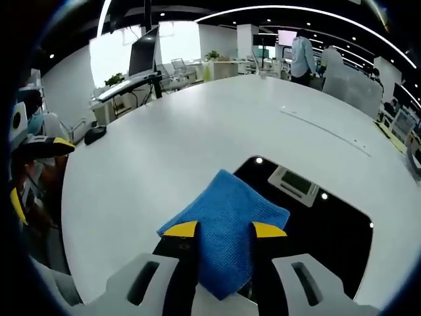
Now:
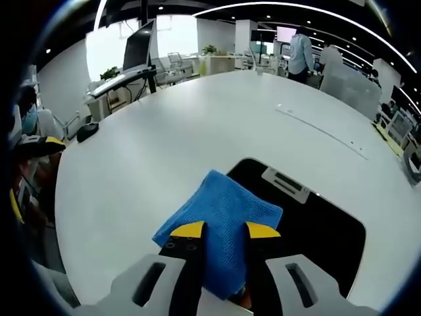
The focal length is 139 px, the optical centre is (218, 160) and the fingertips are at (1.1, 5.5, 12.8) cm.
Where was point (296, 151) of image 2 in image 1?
[302, 150]
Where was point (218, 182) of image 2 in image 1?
[226, 182]
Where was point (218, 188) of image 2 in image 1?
[226, 188]
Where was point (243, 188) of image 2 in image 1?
[251, 189]
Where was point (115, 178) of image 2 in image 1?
[123, 179]
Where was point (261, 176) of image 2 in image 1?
[268, 180]
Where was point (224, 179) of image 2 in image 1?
[233, 179]
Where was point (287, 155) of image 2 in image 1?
[294, 154]
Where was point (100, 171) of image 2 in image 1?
[108, 172]
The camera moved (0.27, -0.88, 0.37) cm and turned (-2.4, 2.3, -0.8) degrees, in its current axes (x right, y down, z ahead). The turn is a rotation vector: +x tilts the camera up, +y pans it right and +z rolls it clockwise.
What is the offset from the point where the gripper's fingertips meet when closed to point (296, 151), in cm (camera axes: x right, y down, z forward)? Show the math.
Match in image 1: (302, 150)
Lens distortion: too large to triangulate
Estimated depth: about 21.9 cm
Right of the camera: about 13.8 cm
Down from the camera: about -1.7 cm
From the fingertips = (right, down, depth) - fingertips = (13.8, -1.7, 21.9) - (1.1, 5.5, 12.8) = (12.7, -7.2, 9.1) cm
Between the fingers? no
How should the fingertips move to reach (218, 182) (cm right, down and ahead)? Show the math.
Match in image 1: (226, 182)
Lens distortion: small
With the camera's turn undone = (226, 182) rotated by (2.4, -2.3, 0.8) degrees = (220, 176)
Disparity in y = 176 - 182 = -6 px, too small to triangulate
Estimated depth: about 13.9 cm
Right of the camera = (x - centre x) * depth / focal length = (218 - 218) * 13.9 / 139 = 0.0 cm
Down from the camera = (y - centre y) * depth / focal length = (182 - 160) * 13.9 / 139 = 2.2 cm
From the fingertips = (right, down, depth) - fingertips = (0.0, 2.2, 13.9) - (1.1, 5.5, 12.8) = (-1.1, -3.3, 1.1) cm
Between the fingers? no
